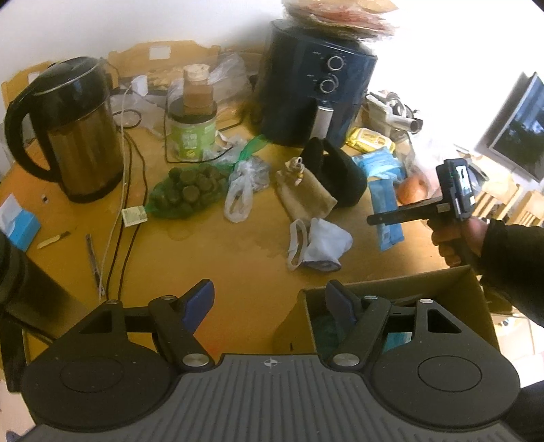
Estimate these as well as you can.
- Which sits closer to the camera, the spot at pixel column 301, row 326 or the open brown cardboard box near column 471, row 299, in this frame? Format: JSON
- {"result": "spot at pixel column 301, row 326"}
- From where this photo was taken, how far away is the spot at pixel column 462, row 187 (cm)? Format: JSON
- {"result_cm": 27.5}
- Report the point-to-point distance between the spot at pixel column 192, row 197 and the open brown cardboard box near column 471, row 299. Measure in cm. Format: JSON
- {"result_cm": 45.1}
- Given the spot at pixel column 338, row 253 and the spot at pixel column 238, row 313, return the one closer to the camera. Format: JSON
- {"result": "spot at pixel column 238, row 313"}
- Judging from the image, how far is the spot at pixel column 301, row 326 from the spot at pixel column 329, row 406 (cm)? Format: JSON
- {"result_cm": 17.7}
